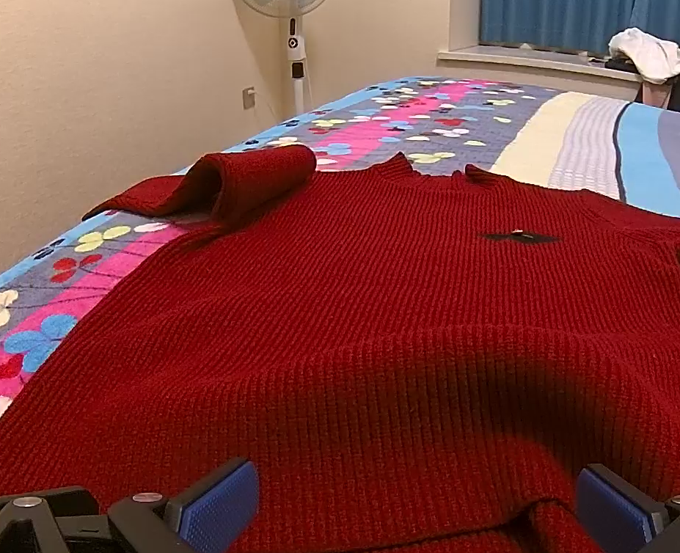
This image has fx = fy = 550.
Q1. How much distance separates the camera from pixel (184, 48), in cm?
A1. 186.7 cm

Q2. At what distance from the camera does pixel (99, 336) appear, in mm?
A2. 391 mm

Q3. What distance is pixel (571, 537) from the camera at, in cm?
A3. 21.0 cm

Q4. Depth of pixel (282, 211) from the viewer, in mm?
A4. 600 mm

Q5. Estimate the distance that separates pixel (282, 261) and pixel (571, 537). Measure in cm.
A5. 34.5 cm

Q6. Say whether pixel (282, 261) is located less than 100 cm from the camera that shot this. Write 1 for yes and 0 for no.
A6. 1

